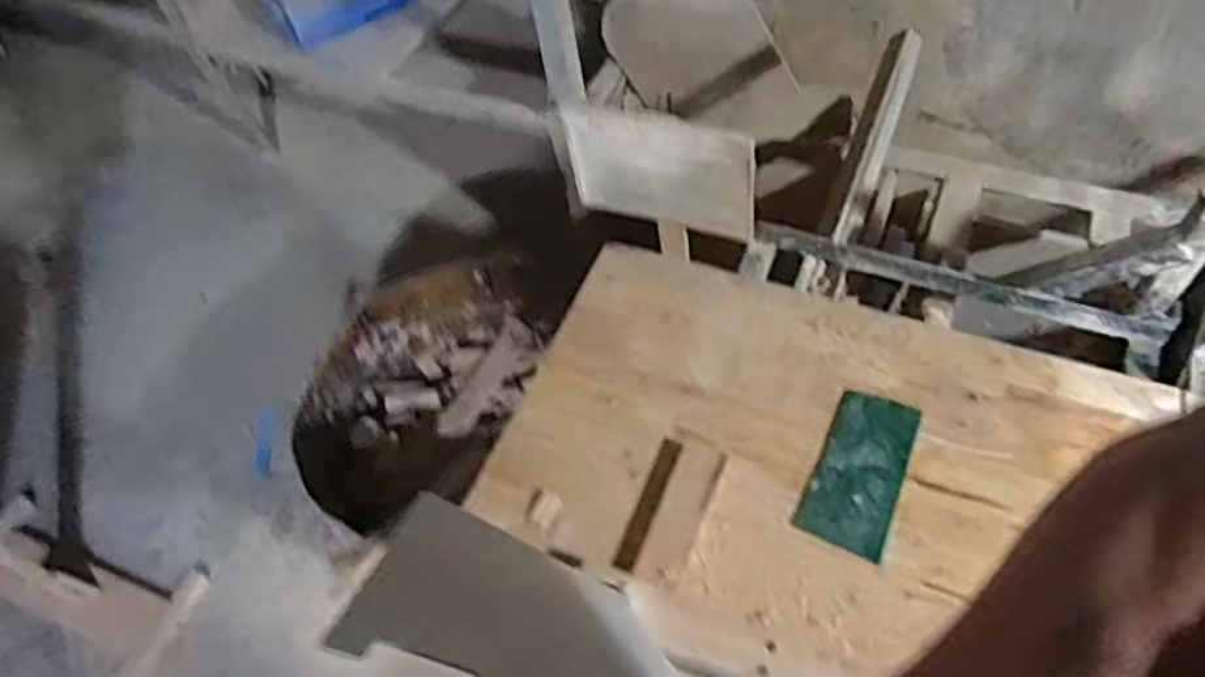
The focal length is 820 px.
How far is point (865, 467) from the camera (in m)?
0.86
